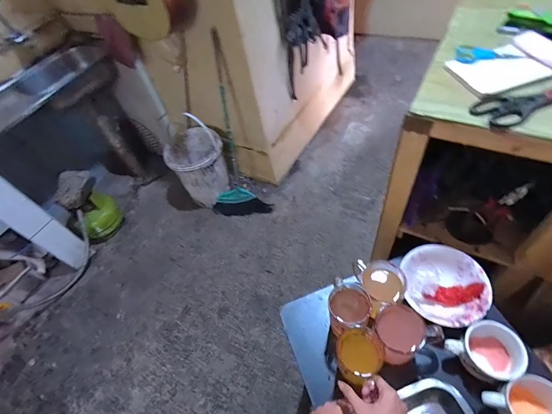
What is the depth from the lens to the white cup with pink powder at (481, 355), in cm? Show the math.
Edge pixels: (444, 347), (526, 348)
Real span across the view ≈ 13.9 cm
Span in pixels = √((526 − 444)² + (348 − 347)²) = 82 px
Focal length ≈ 310 px
Depth = focal length × real span ÷ span in pixels = 310 × 13.9 ÷ 82 = 52.5 cm
